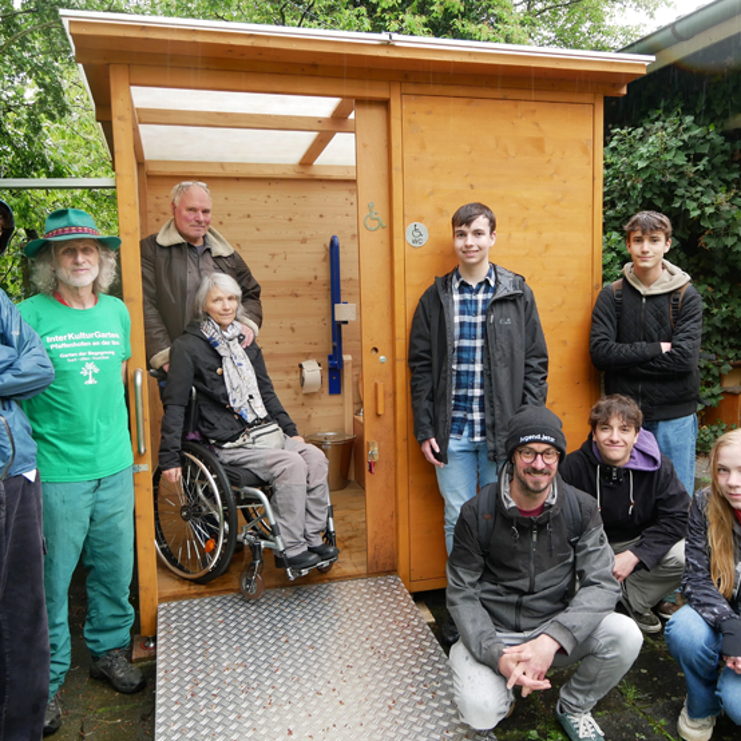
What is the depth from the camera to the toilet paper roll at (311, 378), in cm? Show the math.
Edge pixels: (309, 359), (311, 393)
True size across the line of sight ~ 26.2 cm
Apparent size = sqrt((311 - 309)**2 + (393 - 359)**2) = 34 px
Focal length ~ 680 px
Depth = focal length * true size / apparent size = 680 * 26.2 / 34 = 524.0 cm
